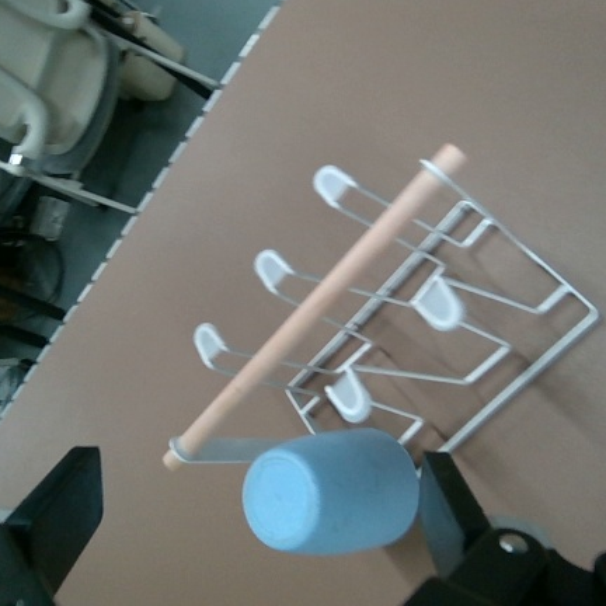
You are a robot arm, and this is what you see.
The light-blue cup near (337, 493) sits fourteen centimetres from the gripper's fingertips.
